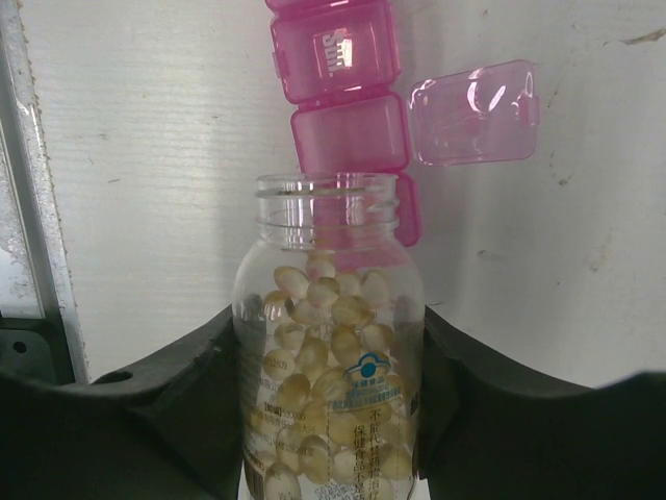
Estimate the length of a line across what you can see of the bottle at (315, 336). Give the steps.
Physical size ≈ 4.6 cm
Edge pixels: (238, 336), (421, 336)
Size in pixels = 421 − 238 = 183 px
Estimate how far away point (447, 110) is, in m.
0.13
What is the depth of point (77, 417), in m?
0.05
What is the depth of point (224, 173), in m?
0.17
